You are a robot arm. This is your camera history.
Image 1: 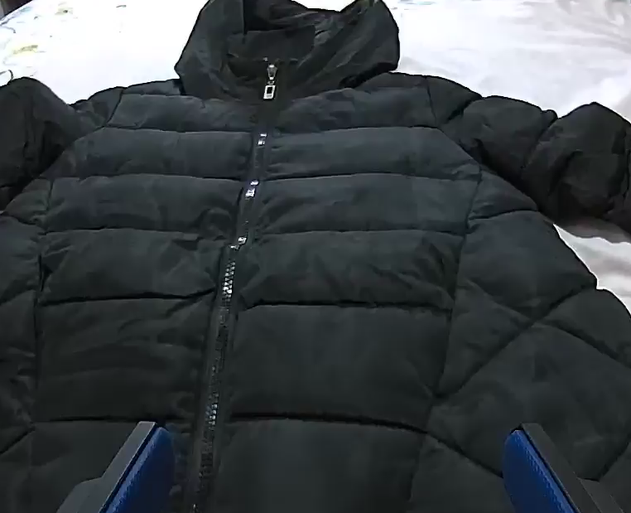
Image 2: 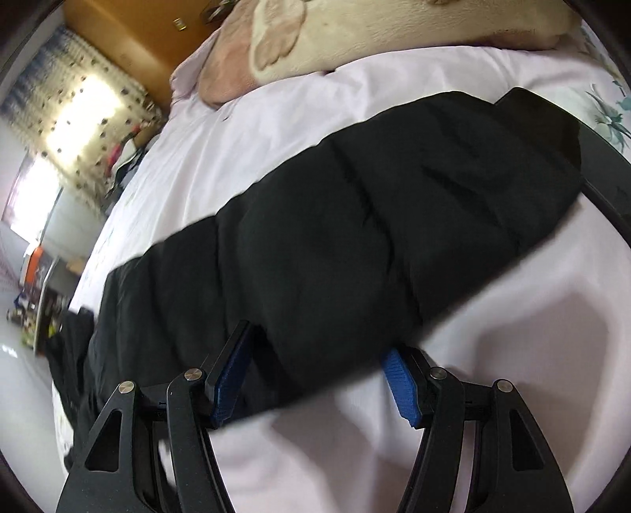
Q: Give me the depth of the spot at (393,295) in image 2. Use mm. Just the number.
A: 87
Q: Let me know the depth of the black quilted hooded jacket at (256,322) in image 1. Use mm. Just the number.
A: 293
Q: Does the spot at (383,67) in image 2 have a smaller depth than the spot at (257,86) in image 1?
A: yes
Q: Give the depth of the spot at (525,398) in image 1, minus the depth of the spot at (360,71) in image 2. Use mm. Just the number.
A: 62
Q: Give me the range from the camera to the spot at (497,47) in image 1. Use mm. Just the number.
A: 675
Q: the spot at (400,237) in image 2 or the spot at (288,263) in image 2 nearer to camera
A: spot at (400,237) in image 2
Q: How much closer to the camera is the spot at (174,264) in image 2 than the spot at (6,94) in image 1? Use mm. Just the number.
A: 306
